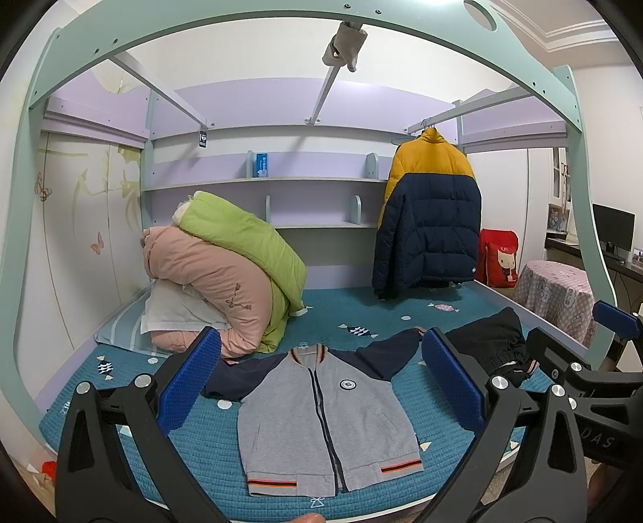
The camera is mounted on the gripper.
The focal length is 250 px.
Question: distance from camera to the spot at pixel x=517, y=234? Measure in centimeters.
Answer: 158.0 cm.

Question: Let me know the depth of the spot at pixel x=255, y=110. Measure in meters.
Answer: 1.076 m.

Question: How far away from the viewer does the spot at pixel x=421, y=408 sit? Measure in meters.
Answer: 0.555 m.

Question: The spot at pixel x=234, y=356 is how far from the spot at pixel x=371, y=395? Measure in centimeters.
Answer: 45.6 cm.

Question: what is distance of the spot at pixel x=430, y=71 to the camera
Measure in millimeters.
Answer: 1134 mm.

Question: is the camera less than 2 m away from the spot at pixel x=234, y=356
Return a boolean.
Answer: True

